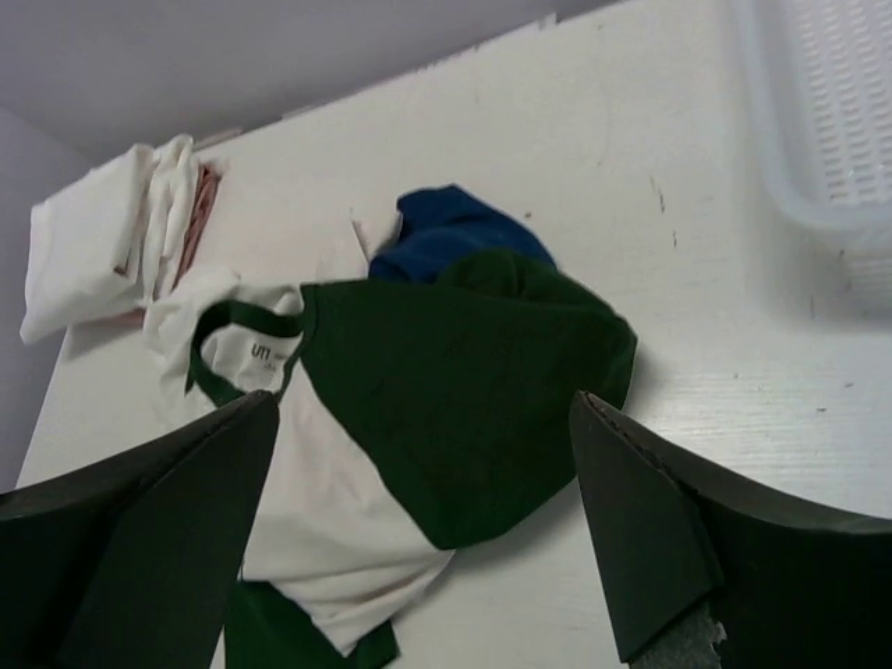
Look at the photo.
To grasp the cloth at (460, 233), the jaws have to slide right.
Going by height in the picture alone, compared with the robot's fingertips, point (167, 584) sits lower.
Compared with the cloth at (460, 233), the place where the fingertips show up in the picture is lower.
